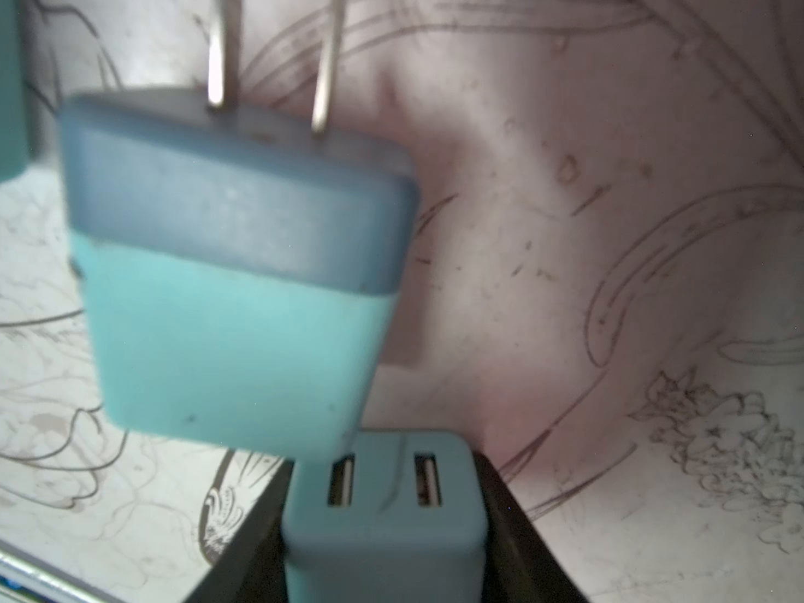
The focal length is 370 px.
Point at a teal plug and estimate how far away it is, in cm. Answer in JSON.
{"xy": [382, 515], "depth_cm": 7.0}
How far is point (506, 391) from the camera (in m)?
0.086
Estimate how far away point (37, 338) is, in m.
0.078
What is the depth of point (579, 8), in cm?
5.6
